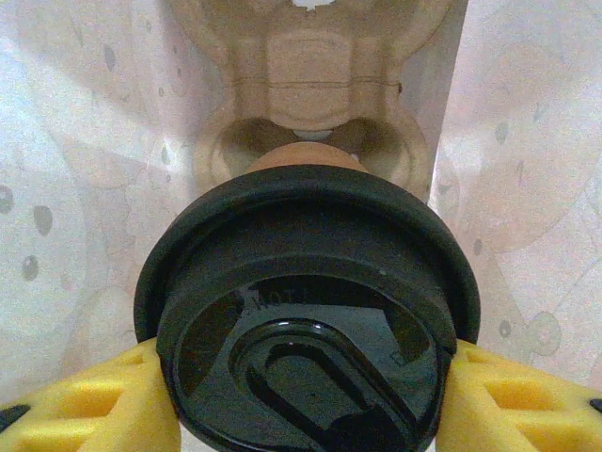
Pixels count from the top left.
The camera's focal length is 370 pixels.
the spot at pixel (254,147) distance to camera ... 188 mm
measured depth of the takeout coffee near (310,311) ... 73 mm
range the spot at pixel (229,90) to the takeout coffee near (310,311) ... 119 mm
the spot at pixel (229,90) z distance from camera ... 160 mm
